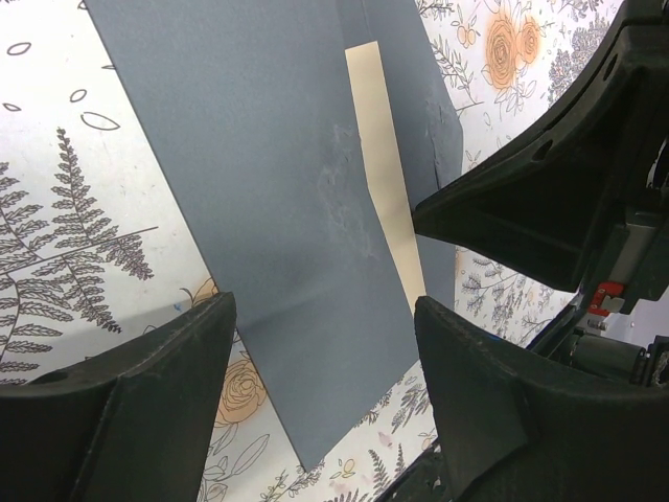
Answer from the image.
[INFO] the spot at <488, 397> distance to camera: 82 mm
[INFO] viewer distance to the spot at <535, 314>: 359 mm
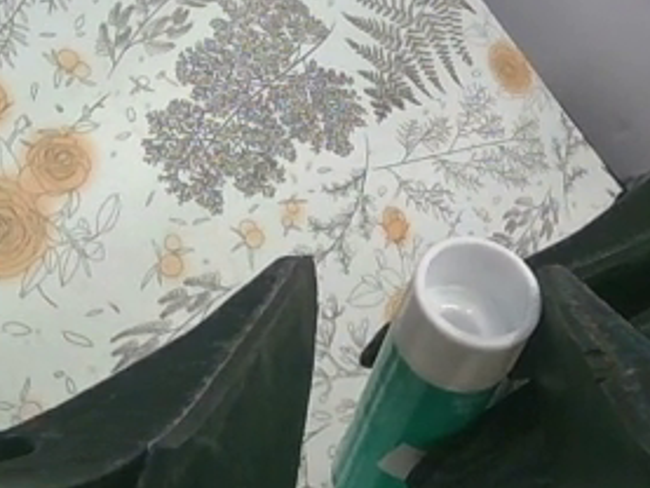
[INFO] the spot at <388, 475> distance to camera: 155 mm
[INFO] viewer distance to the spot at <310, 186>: 494 mm
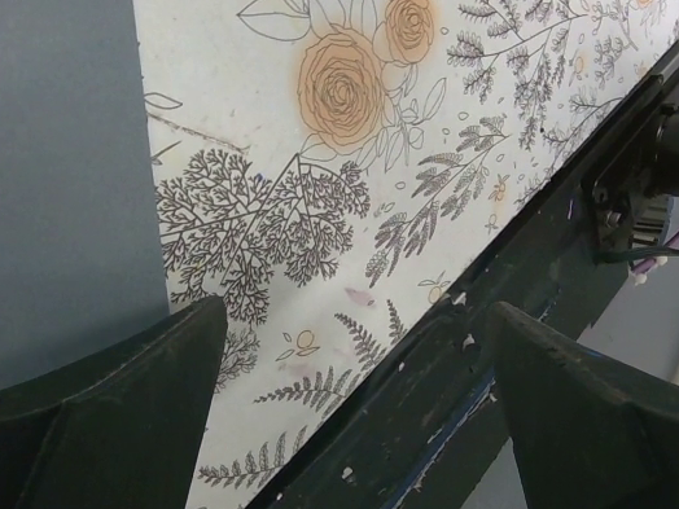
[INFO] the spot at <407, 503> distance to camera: 253 mm
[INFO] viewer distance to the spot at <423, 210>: 217 mm
